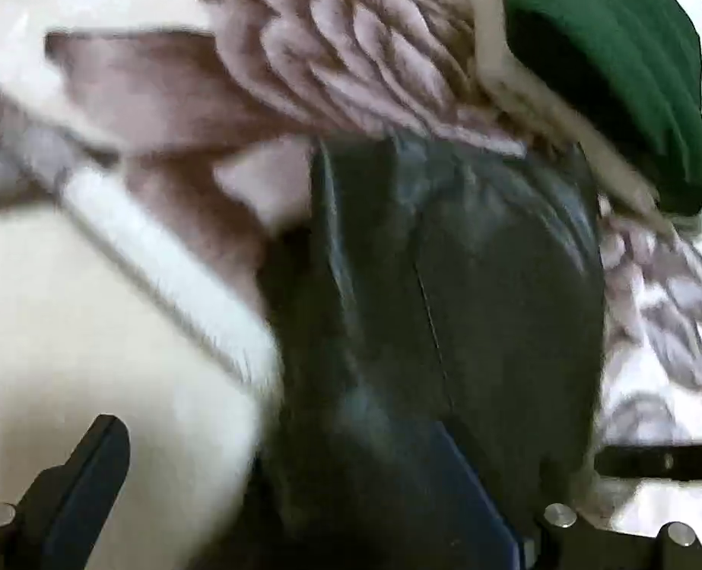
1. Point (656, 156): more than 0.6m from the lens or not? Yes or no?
no
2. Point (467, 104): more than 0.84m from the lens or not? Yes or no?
no
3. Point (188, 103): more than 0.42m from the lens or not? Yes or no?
no
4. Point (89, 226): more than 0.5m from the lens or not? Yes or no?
no
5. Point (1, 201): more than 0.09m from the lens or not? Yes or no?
yes
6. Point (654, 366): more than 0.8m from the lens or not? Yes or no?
no
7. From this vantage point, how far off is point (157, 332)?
approximately 0.225m
